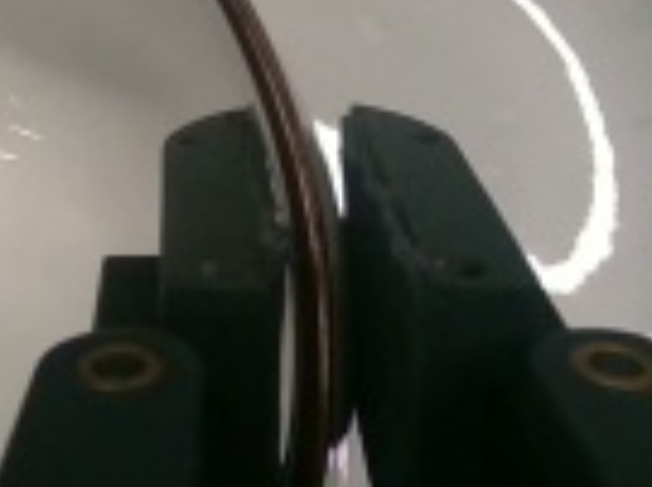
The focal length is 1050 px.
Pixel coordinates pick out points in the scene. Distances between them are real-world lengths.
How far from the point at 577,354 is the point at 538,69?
0.490 feet

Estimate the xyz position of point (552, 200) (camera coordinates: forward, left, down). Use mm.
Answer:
(211, -43, -9)

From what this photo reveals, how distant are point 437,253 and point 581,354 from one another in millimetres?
13

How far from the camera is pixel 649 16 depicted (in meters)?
0.208

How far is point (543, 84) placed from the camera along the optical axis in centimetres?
21.4

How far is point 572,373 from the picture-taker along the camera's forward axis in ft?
0.234

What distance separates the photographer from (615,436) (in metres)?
0.066

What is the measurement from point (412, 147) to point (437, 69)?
12.4 cm

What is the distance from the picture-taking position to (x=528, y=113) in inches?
8.38

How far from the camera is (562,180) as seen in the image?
0.211 m

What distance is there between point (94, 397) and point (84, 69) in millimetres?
77

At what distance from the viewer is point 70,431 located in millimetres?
63

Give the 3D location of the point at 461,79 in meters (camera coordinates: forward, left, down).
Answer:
(0.215, -0.027, -0.034)

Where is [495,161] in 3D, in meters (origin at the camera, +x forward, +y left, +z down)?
(0.212, -0.033, -0.017)

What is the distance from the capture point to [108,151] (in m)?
0.140

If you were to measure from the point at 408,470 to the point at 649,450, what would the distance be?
1.9 centimetres

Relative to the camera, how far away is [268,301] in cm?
7.6
